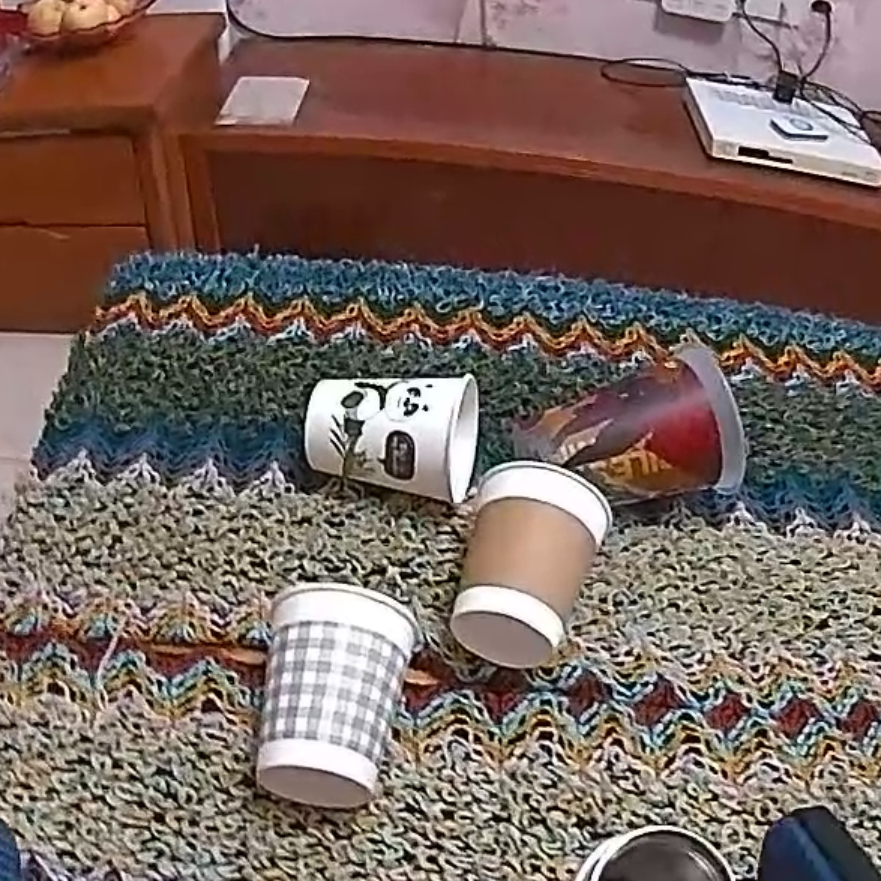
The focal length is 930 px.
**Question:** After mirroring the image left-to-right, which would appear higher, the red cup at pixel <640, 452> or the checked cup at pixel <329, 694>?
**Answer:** The red cup

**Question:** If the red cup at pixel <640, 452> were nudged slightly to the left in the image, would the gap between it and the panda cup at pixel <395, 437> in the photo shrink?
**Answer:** Yes

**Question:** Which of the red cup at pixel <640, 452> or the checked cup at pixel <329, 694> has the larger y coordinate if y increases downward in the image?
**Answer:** The checked cup

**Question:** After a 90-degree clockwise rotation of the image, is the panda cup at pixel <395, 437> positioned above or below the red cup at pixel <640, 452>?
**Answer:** Above

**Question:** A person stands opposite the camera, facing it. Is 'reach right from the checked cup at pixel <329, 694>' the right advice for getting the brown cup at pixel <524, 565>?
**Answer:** No

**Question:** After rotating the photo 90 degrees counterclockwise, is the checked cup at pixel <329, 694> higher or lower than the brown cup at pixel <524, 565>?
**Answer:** Lower

